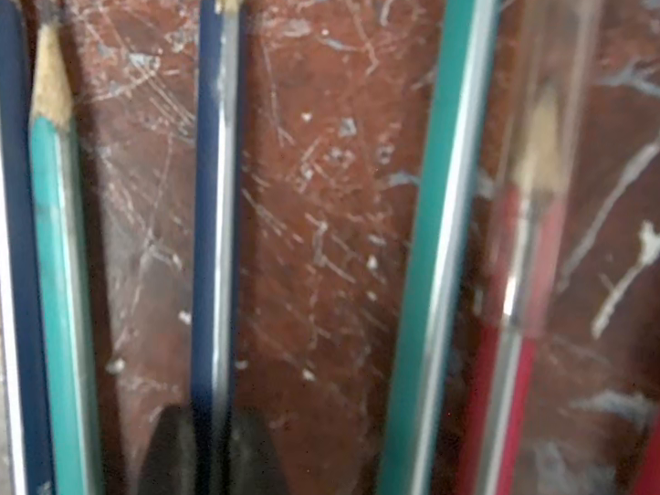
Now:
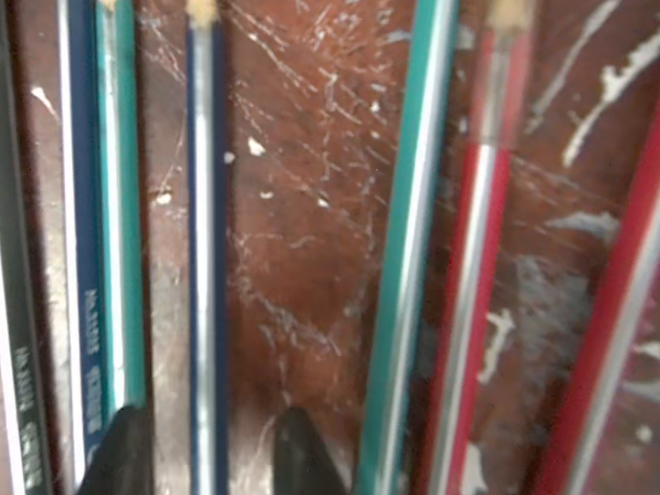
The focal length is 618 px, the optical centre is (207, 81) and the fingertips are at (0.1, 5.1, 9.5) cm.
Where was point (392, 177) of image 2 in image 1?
[394, 350]
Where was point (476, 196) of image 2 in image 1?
[496, 388]
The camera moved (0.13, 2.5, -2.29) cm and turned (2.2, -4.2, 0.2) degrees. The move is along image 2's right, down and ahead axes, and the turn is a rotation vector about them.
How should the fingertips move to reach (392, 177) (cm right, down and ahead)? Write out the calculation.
Same point in image 1: (394, 350)
Lens distortion: small
With the camera's turn undone = (394, 350) rotated by (-2.2, 4.2, -0.2) degrees = (450, 385)
Disparity in y = 385 − 177 = 208 px
Pixels from centre = 385 − 81 = 304 px
Depth = (focal length × move down − pixels from centre × move ahead) / disparity = (618 × 2.5 − 304 × (-2.29)) / 208 = (1545 − (-696.16)) / 208 = 2241.16 / 208 = 10.8 cm
Right of the camera = (x − centre x) × depth / focal length = (392 − 207) × 10.8 / 618 = 3.2 cm
Down from the camera = (y − centre y) × depth / focal length = (177 − 81) × 10.8 / 618 = 1.7 cm
From the fingertips = (right, down, depth) − fingertips = (3.2, 1.7, 10.8) − (0.1, 5.1, 9.5) = (3.1, -3.4, 1.3) cm
Would closing now pinch that exact spot? no
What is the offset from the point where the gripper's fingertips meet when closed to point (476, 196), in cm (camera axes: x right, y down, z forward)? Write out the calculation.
Same point in image 1: (496, 388)
Lens distortion: small
With the camera's turn undone = (496, 388) rotated by (-2.2, 4.2, -0.2) degrees = (561, 430)
Disparity in y = 430 − 196 = 234 px
Pixels from centre = 430 − 81 = 349 px
Depth = (focal length × move down − pixels from centre × move ahead) / disparity = (618 × 2.5 − 349 × (-2.29)) / 234 = (1545 − (-799.21)) / 234 = 2344.21 / 234 = 10.0 cm
Right of the camera ≈ 4.3 cm
Down from the camera ≈ 1.7 cm
From the fingertips = (right, down, depth) − fingertips = (4.3, 1.7, 10.0) − (0.1, 5.1, 9.5) = (4.2, -3.4, 0.5) cm
Would closing now pinch that exact spot? no
